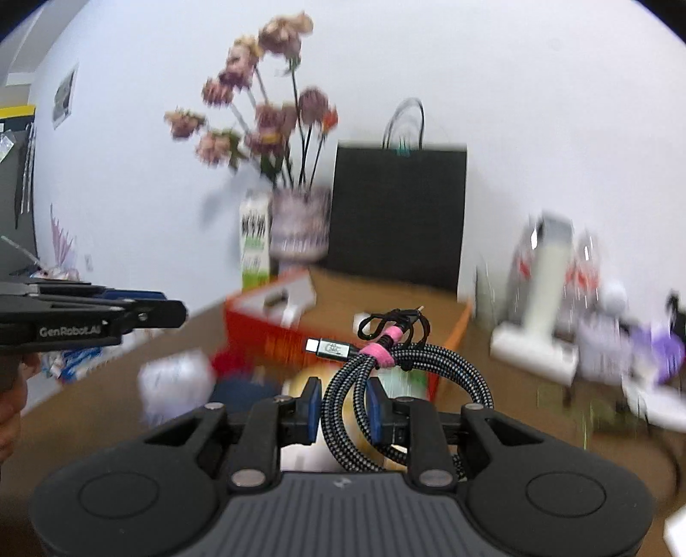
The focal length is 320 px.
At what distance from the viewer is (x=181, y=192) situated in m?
0.86

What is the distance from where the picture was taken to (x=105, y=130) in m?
0.93

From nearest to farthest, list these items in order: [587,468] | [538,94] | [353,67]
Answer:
[587,468], [538,94], [353,67]

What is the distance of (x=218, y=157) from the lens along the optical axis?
1.731 feet

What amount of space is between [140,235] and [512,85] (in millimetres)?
1241

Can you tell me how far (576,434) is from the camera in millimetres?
285

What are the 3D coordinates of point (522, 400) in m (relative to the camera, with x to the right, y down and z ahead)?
(0.234, 0.120, 0.358)

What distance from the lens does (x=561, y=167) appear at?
1.605 feet

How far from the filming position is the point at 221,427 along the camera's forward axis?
0.08 meters

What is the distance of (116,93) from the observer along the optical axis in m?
0.84

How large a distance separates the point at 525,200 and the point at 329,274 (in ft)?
1.42

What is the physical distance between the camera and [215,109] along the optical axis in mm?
727

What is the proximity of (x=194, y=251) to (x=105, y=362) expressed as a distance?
582 millimetres

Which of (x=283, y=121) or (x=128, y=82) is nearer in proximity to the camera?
(x=283, y=121)

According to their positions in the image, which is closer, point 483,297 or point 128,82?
point 483,297

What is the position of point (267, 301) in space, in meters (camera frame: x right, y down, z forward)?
(-0.132, -0.013, 0.543)

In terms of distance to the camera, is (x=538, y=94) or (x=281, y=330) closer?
(x=281, y=330)

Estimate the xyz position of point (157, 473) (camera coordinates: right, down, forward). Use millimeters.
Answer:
(-38, 34, 51)

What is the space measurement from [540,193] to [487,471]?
25.87 inches

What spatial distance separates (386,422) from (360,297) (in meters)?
0.51

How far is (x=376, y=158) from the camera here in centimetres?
54.1

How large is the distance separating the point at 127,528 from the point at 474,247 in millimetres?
681

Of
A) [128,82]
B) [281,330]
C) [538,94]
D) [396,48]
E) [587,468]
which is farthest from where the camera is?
[128,82]
